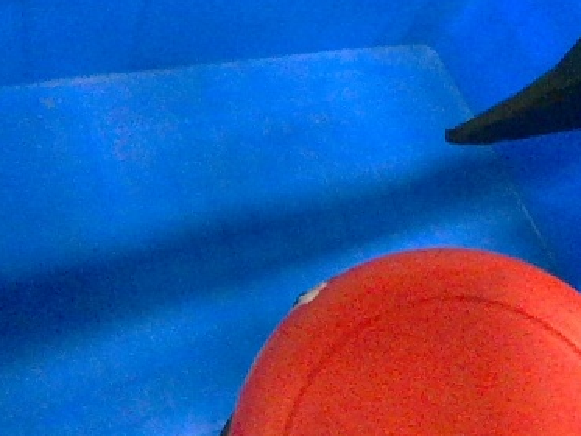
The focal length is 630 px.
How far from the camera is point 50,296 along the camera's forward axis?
1.166 ft

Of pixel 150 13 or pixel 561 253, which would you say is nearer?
pixel 150 13

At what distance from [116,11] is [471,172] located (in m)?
0.290

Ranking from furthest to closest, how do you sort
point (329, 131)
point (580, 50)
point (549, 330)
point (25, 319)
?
point (329, 131)
point (25, 319)
point (580, 50)
point (549, 330)

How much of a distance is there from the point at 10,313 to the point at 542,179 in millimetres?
374

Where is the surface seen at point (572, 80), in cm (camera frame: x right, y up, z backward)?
(12.0, 5.9, -25.4)

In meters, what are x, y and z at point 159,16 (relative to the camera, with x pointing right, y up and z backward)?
(-0.079, 0.122, -0.383)

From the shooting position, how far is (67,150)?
0.392m

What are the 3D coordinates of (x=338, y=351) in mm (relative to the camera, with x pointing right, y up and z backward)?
(6, -15, -71)

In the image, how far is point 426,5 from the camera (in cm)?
47.5

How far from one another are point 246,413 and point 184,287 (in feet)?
1.032

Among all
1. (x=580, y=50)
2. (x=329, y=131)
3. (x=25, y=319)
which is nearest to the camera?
(x=580, y=50)

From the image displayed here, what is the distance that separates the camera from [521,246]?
1.568ft

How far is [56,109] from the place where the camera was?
398 millimetres

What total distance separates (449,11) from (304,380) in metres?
0.479

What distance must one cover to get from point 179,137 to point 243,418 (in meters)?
0.361

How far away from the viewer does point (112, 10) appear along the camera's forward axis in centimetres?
36.4

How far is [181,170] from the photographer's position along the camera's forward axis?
412 millimetres

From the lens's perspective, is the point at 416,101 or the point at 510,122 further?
the point at 416,101

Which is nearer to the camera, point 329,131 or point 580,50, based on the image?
point 580,50

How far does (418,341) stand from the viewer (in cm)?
7.6

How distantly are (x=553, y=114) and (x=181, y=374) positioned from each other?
0.785ft

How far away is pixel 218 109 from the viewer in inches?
17.27
